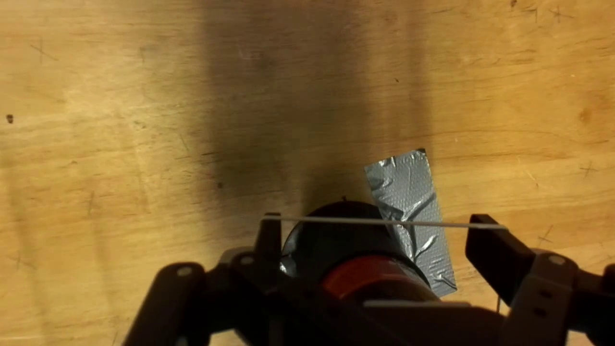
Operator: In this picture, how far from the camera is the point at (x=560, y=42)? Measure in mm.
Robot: approx. 263 mm
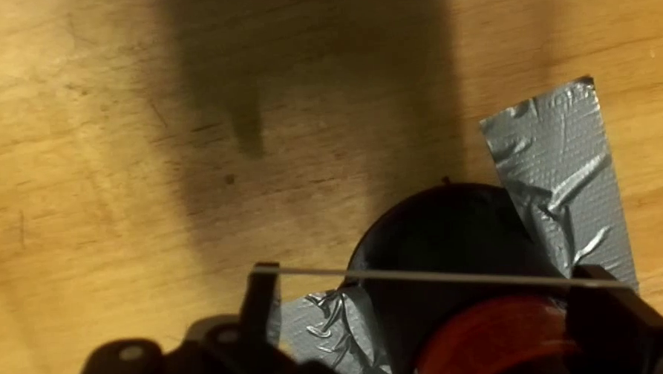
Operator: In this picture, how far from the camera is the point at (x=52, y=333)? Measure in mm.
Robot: approx. 245 mm
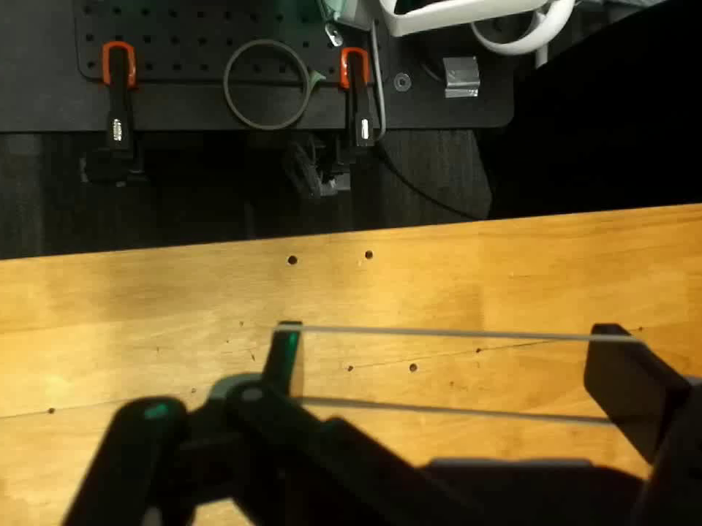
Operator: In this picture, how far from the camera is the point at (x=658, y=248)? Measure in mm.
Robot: approx. 651 mm
